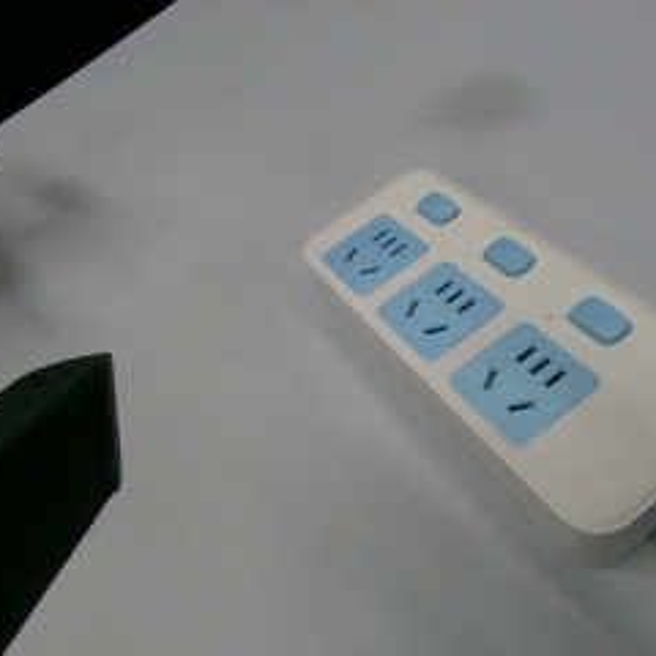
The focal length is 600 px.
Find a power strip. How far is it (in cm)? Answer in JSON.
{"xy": [561, 370], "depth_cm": 18.3}
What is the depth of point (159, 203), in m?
0.370
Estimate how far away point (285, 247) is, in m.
0.306
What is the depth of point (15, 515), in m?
0.069
